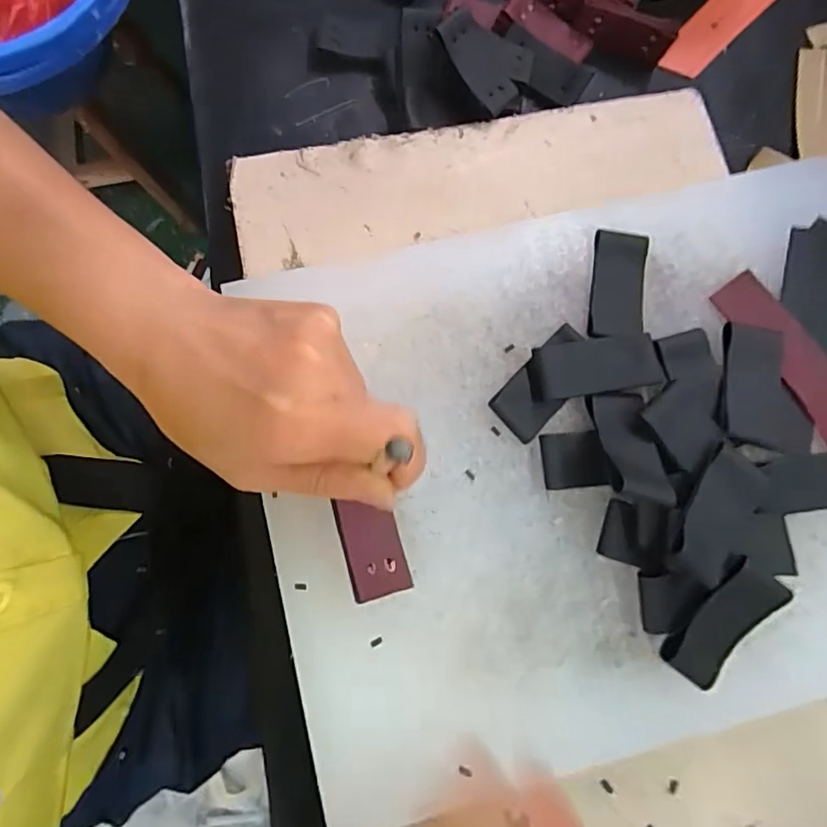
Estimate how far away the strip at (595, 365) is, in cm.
27.6
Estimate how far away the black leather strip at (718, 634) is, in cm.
24.7
